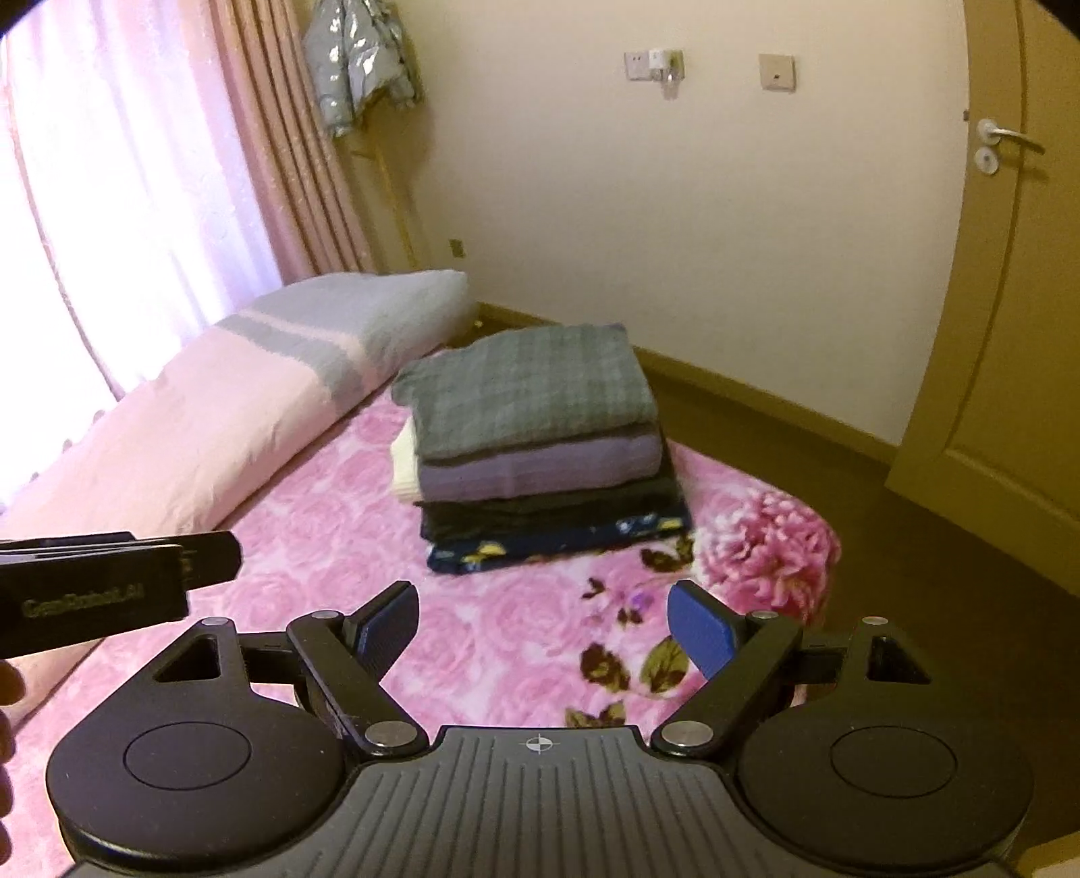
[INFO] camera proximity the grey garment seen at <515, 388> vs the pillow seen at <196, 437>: grey garment
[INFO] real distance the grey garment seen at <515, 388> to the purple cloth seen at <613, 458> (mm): 127
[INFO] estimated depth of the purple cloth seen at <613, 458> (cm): 51.0
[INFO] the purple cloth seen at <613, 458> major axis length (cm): 25.6
